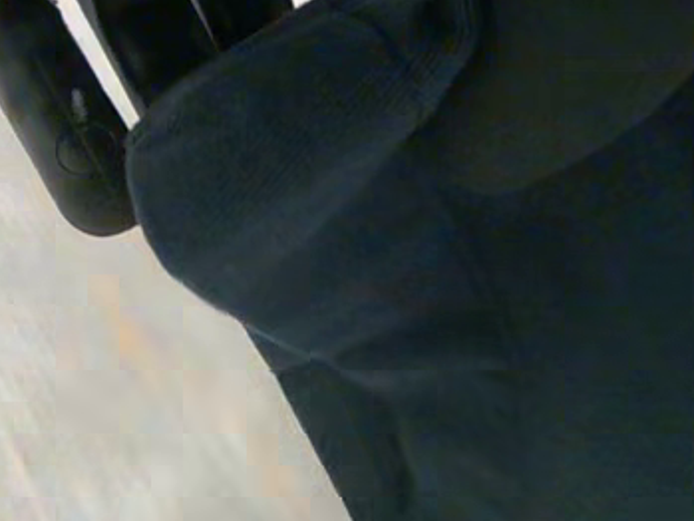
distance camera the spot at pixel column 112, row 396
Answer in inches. 23.6 in
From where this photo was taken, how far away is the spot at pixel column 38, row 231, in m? 0.641 m
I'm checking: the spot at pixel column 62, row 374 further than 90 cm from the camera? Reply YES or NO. NO
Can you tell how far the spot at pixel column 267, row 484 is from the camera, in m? 0.574 m
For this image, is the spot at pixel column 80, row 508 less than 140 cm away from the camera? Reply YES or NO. YES
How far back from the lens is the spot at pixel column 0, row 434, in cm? 60.0 cm
